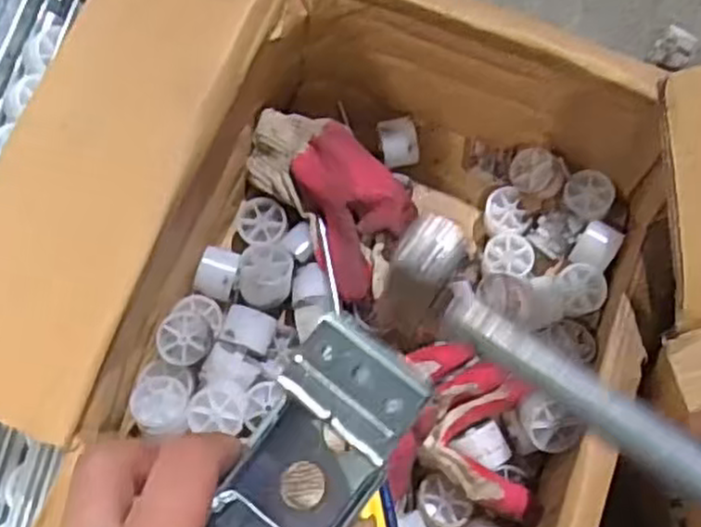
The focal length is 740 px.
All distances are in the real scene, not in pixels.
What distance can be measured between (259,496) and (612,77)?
1.080 ft

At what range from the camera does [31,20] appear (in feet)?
1.69

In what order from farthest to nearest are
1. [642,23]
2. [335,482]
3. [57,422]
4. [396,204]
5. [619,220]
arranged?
[642,23] → [619,220] → [396,204] → [57,422] → [335,482]

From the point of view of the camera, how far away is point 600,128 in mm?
494

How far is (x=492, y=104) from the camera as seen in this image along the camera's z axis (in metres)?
0.54

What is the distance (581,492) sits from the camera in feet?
1.26

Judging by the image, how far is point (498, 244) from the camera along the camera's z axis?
0.54 metres

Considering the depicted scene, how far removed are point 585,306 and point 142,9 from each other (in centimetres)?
35.4

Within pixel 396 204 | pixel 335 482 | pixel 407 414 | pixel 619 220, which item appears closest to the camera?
pixel 407 414

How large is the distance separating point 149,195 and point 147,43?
0.10m

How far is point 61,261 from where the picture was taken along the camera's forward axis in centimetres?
41.8

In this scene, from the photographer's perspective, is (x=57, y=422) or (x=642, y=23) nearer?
(x=57, y=422)

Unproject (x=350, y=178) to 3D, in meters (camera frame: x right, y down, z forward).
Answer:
(0.000, -0.057, 0.497)

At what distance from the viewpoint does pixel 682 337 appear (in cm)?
40.3

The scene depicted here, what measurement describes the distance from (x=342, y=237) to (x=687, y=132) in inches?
8.66

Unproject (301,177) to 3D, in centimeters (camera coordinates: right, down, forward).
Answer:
(-3.3, -5.8, 50.5)

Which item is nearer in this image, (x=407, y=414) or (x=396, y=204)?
(x=407, y=414)

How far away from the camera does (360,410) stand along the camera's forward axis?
0.781 ft

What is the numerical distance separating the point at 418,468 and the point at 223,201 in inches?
9.02

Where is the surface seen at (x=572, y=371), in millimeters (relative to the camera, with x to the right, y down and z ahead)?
(68, 33, 229)

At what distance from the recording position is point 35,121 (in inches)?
18.27

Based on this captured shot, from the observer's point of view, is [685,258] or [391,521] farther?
[391,521]

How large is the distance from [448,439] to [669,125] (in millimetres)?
235
